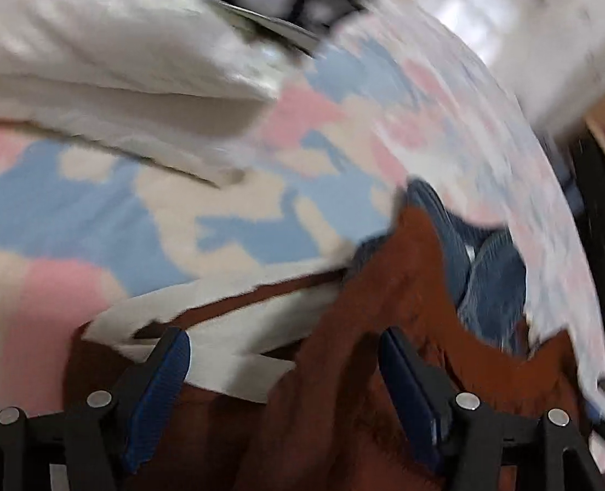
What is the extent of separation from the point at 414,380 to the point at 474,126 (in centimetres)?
55.1

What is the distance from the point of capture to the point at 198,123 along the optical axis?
15.8cm

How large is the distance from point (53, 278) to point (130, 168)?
7.4cm

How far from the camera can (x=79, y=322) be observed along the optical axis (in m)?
0.120

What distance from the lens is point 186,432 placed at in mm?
113

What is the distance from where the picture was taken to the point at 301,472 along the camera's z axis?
9.8 cm

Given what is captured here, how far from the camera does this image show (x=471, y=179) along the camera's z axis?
15.35 inches

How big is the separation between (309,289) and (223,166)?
3.26 inches

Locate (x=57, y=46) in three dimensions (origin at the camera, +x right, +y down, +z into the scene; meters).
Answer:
(-0.102, -0.086, 0.096)

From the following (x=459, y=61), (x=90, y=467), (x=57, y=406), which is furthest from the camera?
(x=459, y=61)

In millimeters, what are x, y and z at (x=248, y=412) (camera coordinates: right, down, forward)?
(-22, 70, 127)

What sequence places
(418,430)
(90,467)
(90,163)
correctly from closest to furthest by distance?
(90,467)
(418,430)
(90,163)

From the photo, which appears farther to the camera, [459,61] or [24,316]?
[459,61]

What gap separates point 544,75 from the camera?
864 millimetres

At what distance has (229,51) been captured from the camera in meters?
0.125

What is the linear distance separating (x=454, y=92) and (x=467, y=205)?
303 millimetres

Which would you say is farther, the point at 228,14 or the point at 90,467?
the point at 228,14

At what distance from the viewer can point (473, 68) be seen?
0.760 meters

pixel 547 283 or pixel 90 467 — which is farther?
pixel 547 283

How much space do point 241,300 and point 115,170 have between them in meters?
0.098

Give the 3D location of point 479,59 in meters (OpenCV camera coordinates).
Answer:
(0.627, -0.643, 0.924)

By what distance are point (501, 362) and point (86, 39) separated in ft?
1.060

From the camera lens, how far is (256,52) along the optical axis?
0.450 ft
